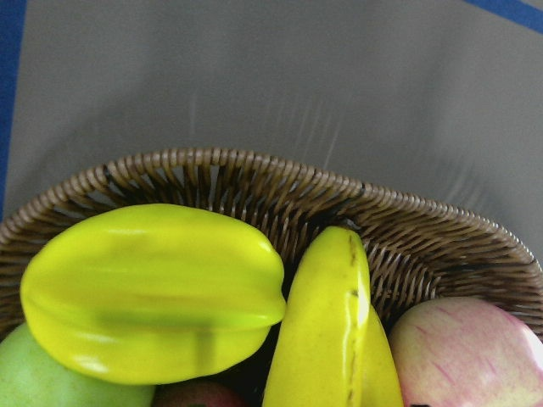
[request] What is the distance between the camera and pixel <332, 16>? Reply in plain English.
[reply] The depth is 0.183m.
[request] For this image, determine the depth of pixel <407, 175>. Reply in plain English.
[reply] 0.217m, roughly.
[request] Less than 0.43m from the camera: is that where pixel <356, 212> is? (yes/no)
[reply] Yes.
